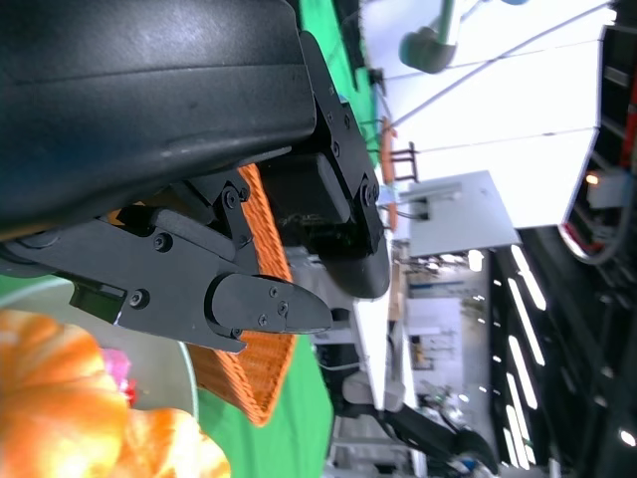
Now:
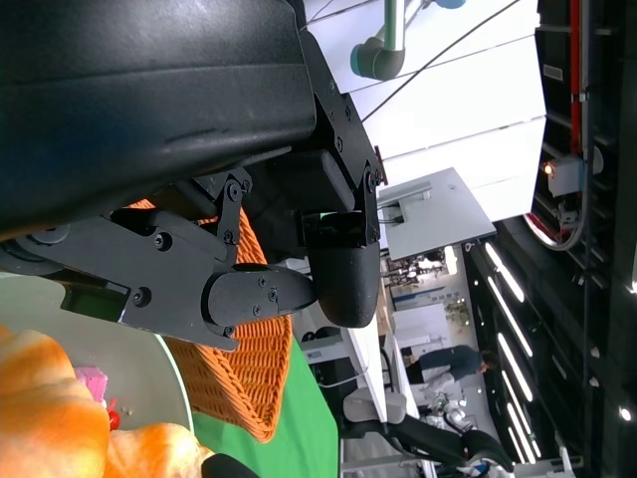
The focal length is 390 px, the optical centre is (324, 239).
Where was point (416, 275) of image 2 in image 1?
[436, 267]
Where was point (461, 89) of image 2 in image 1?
[510, 89]
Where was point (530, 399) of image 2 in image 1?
[533, 406]
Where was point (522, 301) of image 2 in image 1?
[540, 308]
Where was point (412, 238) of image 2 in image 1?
[434, 237]
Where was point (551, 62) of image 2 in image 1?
[617, 65]
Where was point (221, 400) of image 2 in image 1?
[225, 385]
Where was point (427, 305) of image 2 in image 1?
[443, 297]
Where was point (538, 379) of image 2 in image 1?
[544, 388]
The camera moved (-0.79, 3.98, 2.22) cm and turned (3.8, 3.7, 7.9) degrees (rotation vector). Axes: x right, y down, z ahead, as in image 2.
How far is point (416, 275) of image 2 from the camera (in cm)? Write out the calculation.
In image 1: (436, 267)
Lens distortion: small
With the camera's turn undone = (436, 267) rotated by (-3.8, -3.7, -7.9) degrees = (414, 279)
Disparity in y = 279 - 275 = 4 px, too small to triangulate
Depth: about 478.8 cm
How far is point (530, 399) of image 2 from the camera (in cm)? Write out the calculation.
In image 1: (533, 406)
Lens distortion: small
With the camera's turn undone = (533, 406) rotated by (-3.8, -3.7, -7.9) degrees = (529, 402)
Disparity in y = 402 - 399 = 3 px, too small to triangulate
Depth: about 499.7 cm
